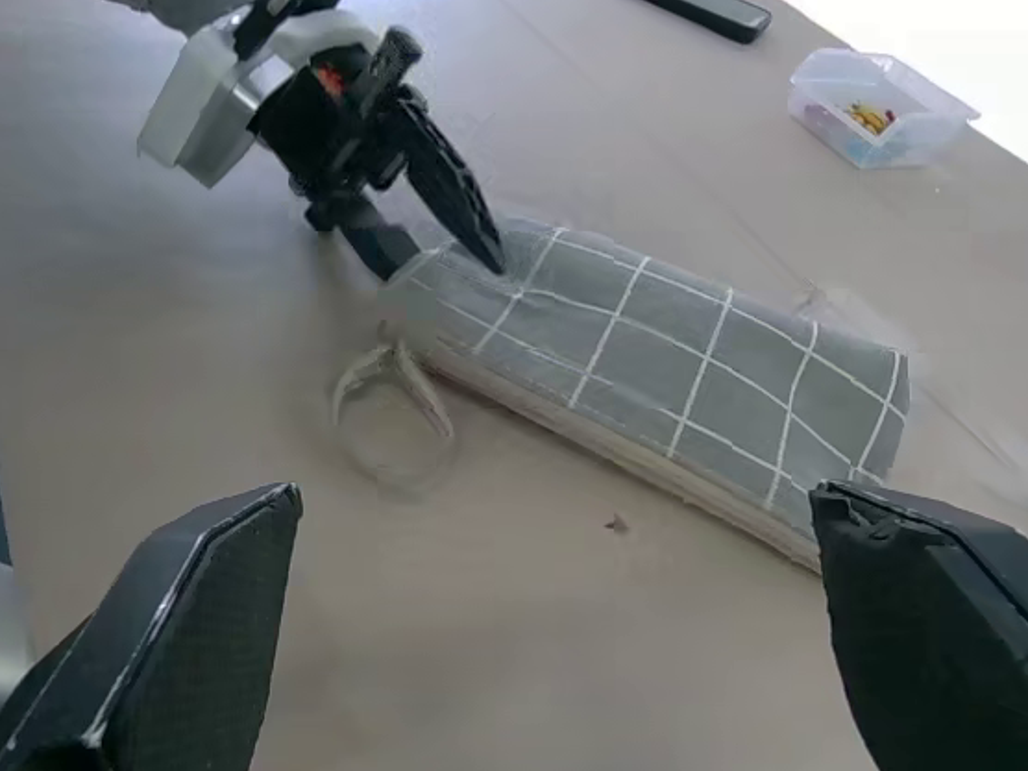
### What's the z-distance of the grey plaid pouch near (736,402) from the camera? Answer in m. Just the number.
0.293

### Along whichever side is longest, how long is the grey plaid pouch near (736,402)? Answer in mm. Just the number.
210

